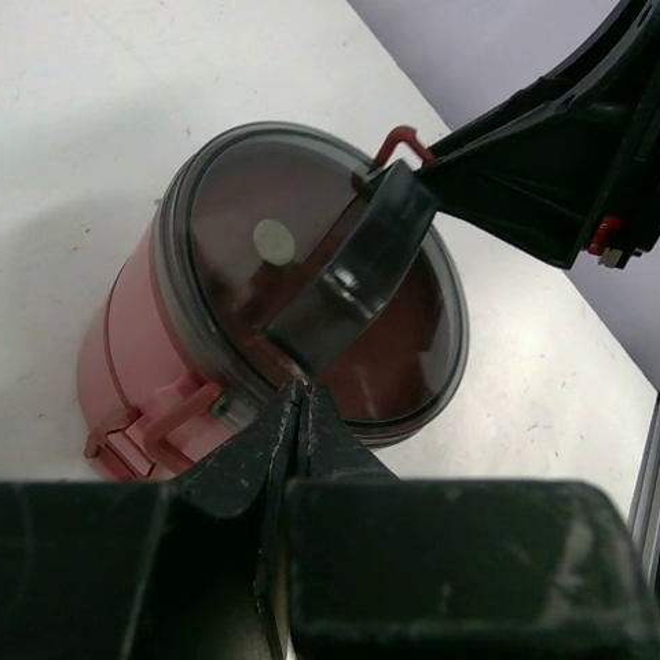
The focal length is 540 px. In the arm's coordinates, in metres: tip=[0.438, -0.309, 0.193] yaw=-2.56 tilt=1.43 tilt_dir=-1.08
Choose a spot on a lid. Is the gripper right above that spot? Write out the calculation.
Lid: at (326, 278)
Spot straight below the gripper: (127, 508)
Gap right in the picture ≈ 0.006 m
Gap up in the picture ≈ 0.042 m
Picture right, in the arm's axes = (cos(yaw), sin(yaw)) = (cos(-2.56), sin(-2.56)) = (-0.836, -0.549)
Picture up, in the arm's axes = (-sin(yaw), cos(yaw)) = (0.549, -0.836)
Move = gap right × picture right + gap up × picture up = 0.006 × (-0.836, -0.549) + 0.042 × (0.549, -0.836) = (0.018, -0.038) m
Target = tip + move = (0.438, -0.309) + (0.018, -0.038) = (0.456, -0.347) m
Distance to move = √(0.018² + (-0.038)²) = 0.042 m
Lined up (within 0.02 m)? 0.042 ≥ 0.02, so no
